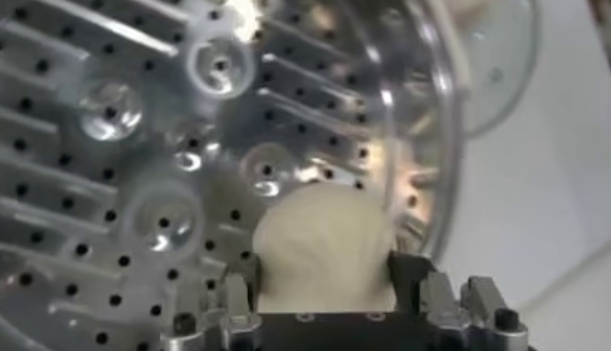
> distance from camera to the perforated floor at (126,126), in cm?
Its depth is about 28.8 centimeters.
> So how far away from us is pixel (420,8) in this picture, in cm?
28.3 centimeters, roughly.
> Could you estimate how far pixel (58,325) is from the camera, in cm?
I'd estimate 27.9 centimeters.
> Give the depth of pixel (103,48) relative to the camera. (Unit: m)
Pixel (103,48) sits about 0.283 meters away.
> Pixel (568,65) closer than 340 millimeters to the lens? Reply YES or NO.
NO
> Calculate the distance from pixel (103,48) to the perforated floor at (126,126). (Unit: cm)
It comes to 4.8 centimeters.
